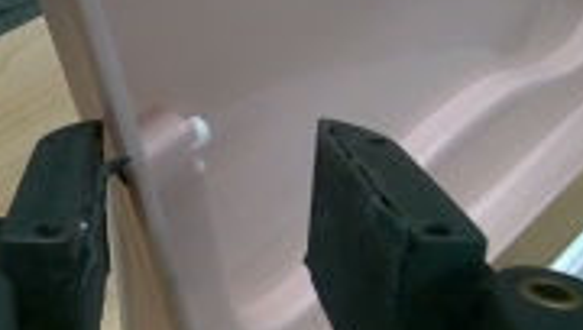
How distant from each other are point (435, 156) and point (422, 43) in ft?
0.106

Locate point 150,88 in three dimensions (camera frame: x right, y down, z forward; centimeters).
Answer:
(-2.6, -1.4, 12.7)

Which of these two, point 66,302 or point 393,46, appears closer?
point 66,302

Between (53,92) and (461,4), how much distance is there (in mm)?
236

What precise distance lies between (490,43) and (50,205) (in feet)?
0.567

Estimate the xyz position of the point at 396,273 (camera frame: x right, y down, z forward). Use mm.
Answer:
(11, 11, 79)

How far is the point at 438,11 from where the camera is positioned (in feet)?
0.664

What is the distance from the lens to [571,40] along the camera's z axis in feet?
0.807

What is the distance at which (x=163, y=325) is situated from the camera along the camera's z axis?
0.133 m

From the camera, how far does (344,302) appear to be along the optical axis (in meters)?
0.094

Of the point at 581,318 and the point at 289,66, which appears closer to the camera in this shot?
the point at 581,318

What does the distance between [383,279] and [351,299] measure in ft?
0.036

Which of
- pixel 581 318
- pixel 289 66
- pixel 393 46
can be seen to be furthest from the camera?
pixel 393 46

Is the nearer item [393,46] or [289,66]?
[289,66]

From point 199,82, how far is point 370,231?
0.211ft

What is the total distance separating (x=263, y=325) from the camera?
0.580ft

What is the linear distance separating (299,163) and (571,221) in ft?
0.827

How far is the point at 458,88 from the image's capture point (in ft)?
0.720

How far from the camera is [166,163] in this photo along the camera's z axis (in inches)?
4.59

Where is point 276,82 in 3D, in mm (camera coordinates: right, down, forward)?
(-4, -19, 165)

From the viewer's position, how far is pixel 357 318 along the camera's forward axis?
3.54 inches

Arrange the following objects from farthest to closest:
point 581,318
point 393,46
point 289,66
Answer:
1. point 393,46
2. point 289,66
3. point 581,318

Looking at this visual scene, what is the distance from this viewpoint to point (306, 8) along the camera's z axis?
0.543 feet
